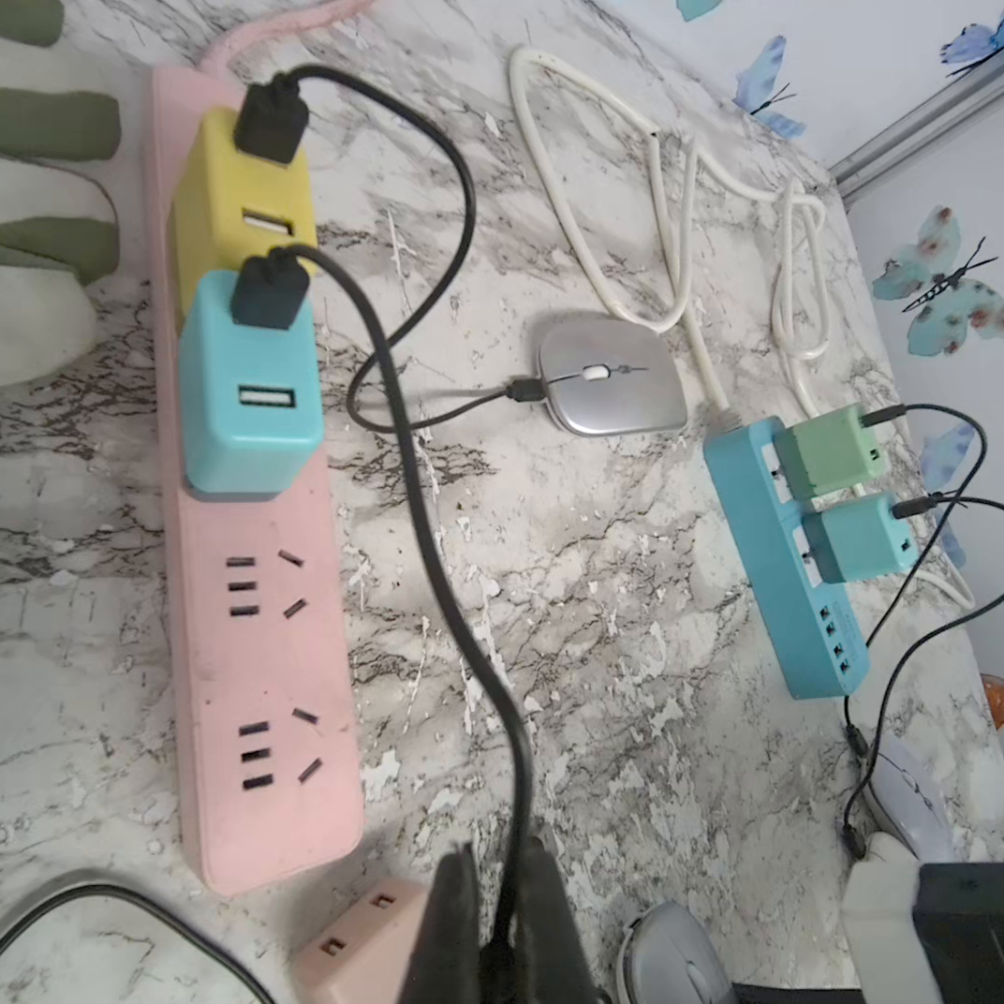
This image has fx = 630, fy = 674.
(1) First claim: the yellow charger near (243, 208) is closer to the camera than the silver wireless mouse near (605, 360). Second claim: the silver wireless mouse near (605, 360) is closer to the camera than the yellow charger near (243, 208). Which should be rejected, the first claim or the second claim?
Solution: The second claim
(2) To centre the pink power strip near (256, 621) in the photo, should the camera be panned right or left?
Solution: Left
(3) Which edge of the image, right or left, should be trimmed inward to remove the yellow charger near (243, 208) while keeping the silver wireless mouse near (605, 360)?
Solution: Left
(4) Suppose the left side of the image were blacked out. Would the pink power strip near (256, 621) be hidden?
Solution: Yes
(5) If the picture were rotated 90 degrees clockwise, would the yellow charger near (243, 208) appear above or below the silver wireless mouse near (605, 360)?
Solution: Above
